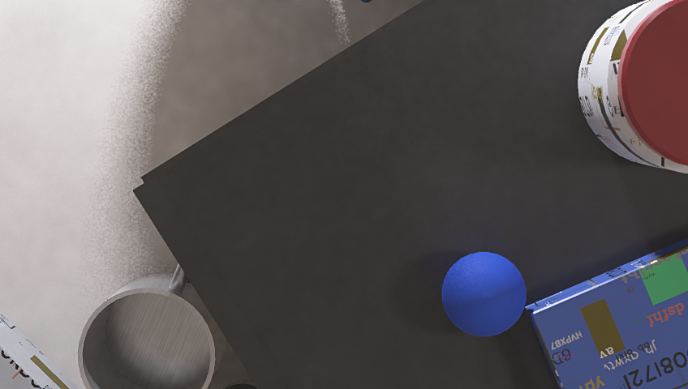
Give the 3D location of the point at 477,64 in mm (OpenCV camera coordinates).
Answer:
(69, -67, 876)

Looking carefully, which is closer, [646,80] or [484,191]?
[646,80]

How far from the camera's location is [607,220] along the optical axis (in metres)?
0.88

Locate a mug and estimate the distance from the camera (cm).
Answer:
(151, 337), 116.8 cm

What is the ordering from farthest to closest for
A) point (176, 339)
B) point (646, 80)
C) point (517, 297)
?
point (176, 339)
point (517, 297)
point (646, 80)

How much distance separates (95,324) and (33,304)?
3.44 inches

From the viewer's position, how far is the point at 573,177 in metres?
0.88

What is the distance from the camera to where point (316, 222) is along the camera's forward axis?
2.888ft

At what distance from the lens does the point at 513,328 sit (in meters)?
0.88

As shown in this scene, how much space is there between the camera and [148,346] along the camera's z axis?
1168 millimetres

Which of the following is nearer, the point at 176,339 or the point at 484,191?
the point at 484,191

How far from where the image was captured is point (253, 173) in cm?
87.9

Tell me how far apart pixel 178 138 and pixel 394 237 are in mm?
322

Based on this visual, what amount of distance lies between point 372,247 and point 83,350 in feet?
0.88

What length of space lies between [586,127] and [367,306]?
0.15 metres

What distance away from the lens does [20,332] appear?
3.834 feet

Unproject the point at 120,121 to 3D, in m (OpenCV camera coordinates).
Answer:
(-0.153, -0.050, 1.164)

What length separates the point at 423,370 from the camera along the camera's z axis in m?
0.89
